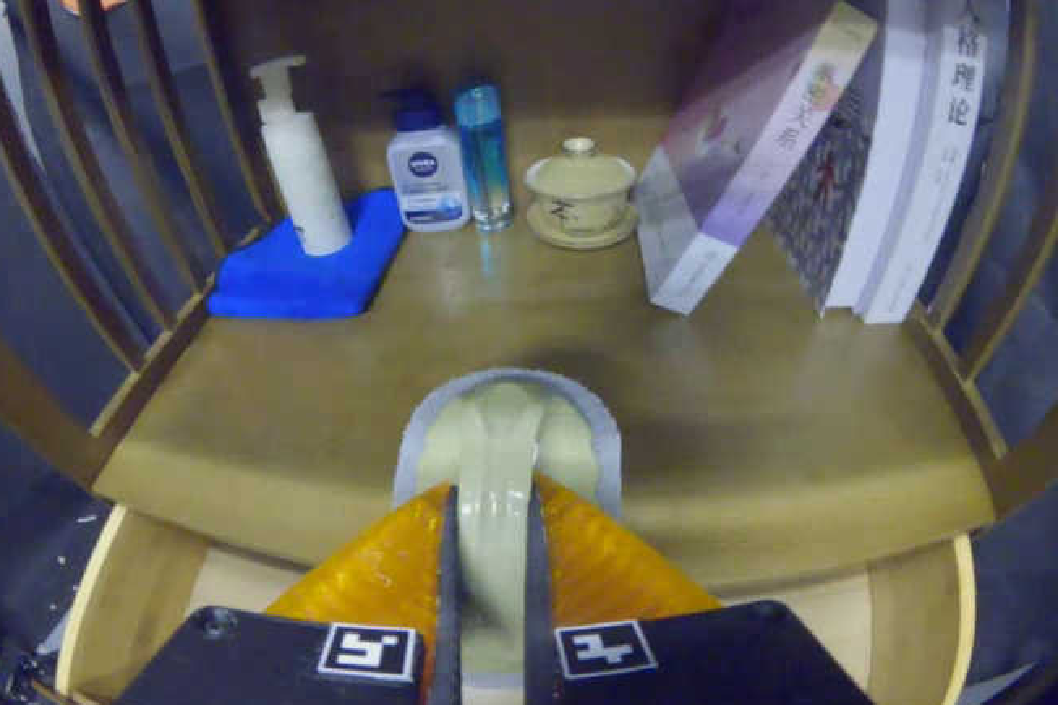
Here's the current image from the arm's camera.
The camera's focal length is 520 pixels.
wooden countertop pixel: (783, 417)
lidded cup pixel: (582, 190)
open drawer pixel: (143, 595)
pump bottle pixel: (297, 166)
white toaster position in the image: not found
